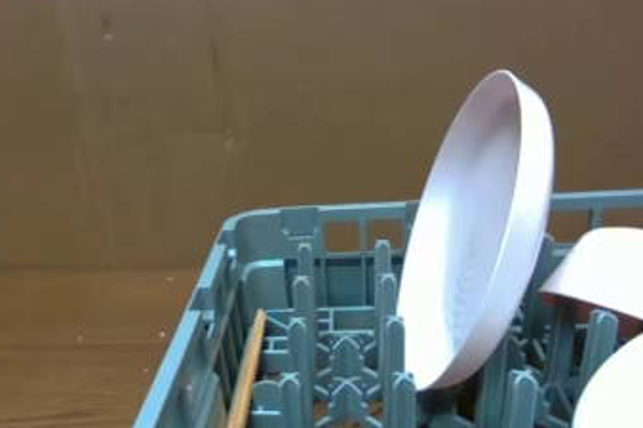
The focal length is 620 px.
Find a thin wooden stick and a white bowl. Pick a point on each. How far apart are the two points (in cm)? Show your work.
Thin wooden stick: pixel (242, 396), depth ≈ 39.0 cm
White bowl: pixel (484, 210), depth ≈ 37.7 cm
Gap across the image ≈ 18.8 cm
Depth gap = 39.0 - 37.7 = 1.3 cm
Straight-line distance = sqrt(gap across the image^2 + depth gap^2) = sqrt(18.8^2 + 1.3^2) = 18.8 cm
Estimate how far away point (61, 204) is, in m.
0.661
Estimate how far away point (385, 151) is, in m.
0.576
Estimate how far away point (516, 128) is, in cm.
33.4
